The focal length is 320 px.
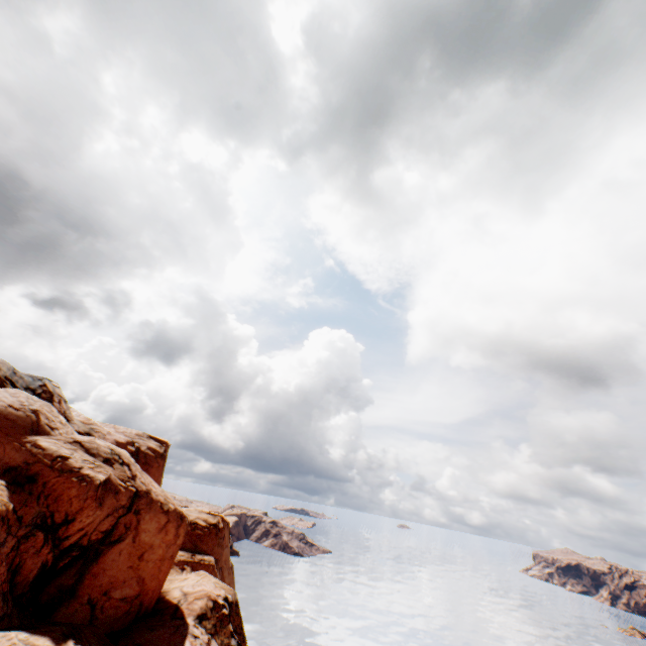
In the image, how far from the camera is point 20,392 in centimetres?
2605

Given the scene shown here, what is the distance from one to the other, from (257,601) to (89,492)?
2929 inches

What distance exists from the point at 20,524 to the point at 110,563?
337 inches

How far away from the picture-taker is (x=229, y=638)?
27578 mm

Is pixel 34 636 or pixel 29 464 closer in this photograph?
pixel 34 636

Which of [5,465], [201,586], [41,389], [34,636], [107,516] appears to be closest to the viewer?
[34,636]

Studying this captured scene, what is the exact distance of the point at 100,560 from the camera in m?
24.5

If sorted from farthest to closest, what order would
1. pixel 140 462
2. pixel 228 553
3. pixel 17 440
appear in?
1. pixel 228 553
2. pixel 140 462
3. pixel 17 440

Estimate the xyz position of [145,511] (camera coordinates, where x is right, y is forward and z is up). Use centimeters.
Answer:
(-1534, 2797, -1630)

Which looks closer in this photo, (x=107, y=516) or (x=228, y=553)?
(x=107, y=516)

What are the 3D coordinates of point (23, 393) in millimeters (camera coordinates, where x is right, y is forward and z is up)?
(-24279, 26203, -5691)

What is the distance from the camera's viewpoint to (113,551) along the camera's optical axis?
83.0 feet

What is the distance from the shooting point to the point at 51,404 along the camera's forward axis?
93.2 ft

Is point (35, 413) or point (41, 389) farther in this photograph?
point (41, 389)

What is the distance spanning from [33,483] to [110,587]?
415 inches

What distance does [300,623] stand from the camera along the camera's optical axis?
2660 inches

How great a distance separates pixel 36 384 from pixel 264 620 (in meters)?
68.1

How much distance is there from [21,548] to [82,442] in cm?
865

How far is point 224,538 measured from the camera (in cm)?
5069

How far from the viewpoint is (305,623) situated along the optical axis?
6800cm

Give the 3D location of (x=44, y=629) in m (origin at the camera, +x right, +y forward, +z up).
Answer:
(-14.19, 16.48, -15.63)

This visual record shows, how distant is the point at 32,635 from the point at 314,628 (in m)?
70.6

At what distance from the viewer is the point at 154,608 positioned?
28.2m
